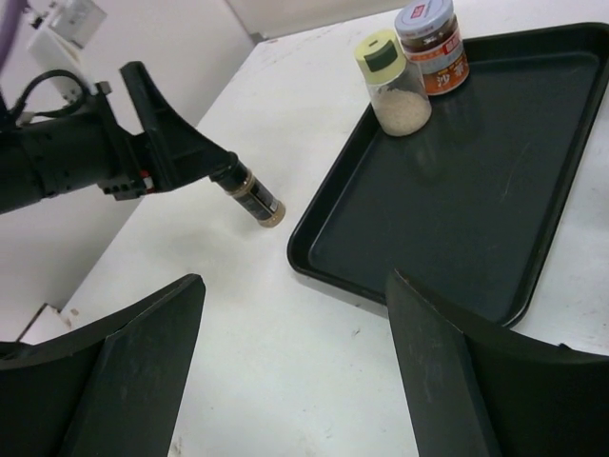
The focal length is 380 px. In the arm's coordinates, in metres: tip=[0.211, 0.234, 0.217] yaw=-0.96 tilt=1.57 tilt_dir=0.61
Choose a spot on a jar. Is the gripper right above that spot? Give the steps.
Jar: at (398, 97)
Spot straight below the gripper: (433, 403)
Gap right in the picture ≈ 0.046 m (measured in the arm's xy plane; from this camera angle, the point appears left of the landing spot)
Gap up in the picture ≈ 0.294 m
Picture right, in the arm's axes = (cos(yaw), sin(yaw)) = (cos(-0.96), sin(-0.96)) = (0.574, -0.819)
Picture up, in the arm's axes = (-sin(yaw), cos(yaw)) = (0.819, 0.574)
Move = gap right × picture right + gap up × picture up = 0.046 × (0.574, -0.819) + 0.294 × (0.819, 0.574) = (0.267, 0.131) m
Target = tip + move = (0.211, 0.234) + (0.267, 0.131) = (0.478, 0.365) m
Distance to move = √(0.267² + 0.131²) = 0.297 m
Lined up (within 0.02 m)? 0.297 ≥ 0.02, so no
